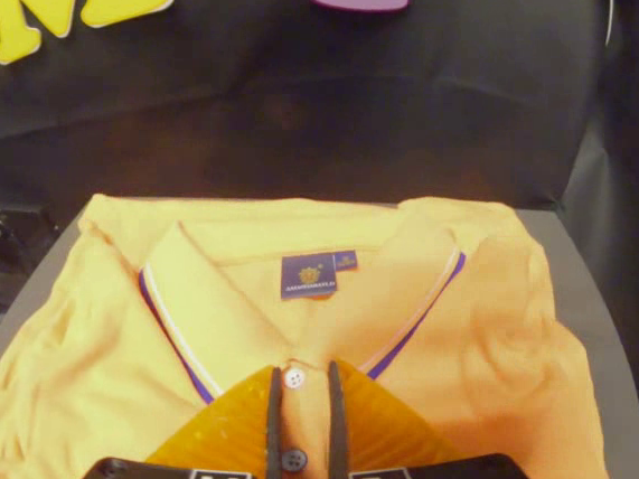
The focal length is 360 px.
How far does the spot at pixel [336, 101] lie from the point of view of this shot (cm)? It's 47.4 cm away.
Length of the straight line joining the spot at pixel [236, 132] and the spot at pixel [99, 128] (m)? My estimate is 0.269 m.
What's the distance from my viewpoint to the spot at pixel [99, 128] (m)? Looks like 0.525 m.
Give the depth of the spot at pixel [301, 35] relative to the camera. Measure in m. It's 0.406 m away.
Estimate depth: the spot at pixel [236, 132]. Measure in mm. I'd say 519 mm.
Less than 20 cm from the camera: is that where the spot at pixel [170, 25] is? no
